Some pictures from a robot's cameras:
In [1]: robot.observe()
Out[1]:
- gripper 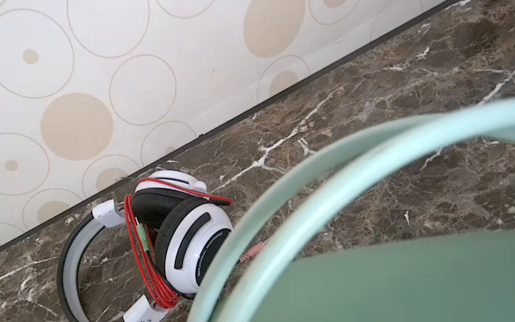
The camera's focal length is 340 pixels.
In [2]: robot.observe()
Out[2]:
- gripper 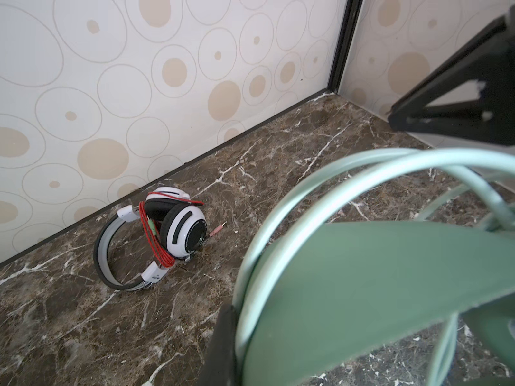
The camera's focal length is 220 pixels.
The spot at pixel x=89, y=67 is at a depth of 366 millimetres.
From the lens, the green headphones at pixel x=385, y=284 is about 60 millimetres away.
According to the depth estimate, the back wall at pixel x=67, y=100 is 374 millimetres from the camera.
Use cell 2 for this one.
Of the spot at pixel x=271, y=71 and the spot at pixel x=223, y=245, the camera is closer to the spot at pixel x=223, y=245.
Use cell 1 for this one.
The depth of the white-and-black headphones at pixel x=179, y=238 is 329 millimetres.
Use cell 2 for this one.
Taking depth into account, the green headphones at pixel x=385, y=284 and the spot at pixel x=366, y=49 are 807 millimetres apart.
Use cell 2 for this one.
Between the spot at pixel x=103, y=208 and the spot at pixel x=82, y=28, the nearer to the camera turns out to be the spot at pixel x=82, y=28.
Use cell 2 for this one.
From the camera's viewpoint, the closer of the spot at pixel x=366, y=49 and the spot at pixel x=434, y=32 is the spot at pixel x=434, y=32.
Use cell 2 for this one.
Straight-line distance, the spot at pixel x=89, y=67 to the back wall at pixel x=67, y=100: 72 millimetres.
